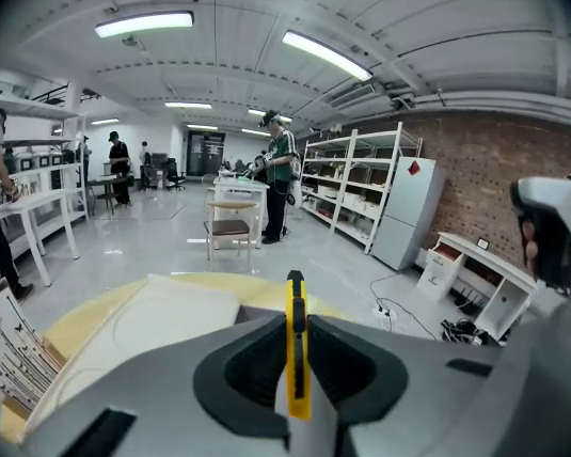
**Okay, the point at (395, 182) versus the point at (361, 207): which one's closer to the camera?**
the point at (395, 182)

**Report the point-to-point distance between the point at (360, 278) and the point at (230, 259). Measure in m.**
around 1.52 m

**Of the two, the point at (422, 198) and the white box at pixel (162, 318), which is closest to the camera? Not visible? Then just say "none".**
the white box at pixel (162, 318)

